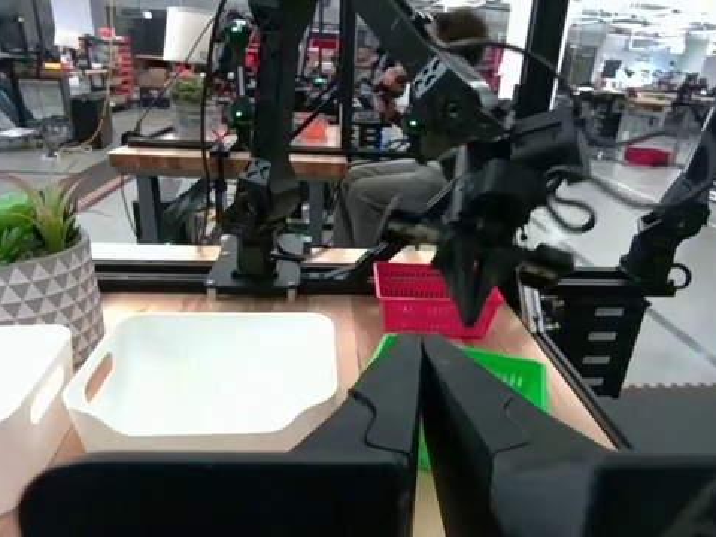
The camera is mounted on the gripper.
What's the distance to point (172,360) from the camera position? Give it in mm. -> Looks like 472 mm.
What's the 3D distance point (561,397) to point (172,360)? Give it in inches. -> Around 15.7 in, point to point.
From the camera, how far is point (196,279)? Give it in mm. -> Approximately 691 mm.
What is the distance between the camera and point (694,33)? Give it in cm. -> 451.4 cm or so.
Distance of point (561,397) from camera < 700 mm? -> Yes.
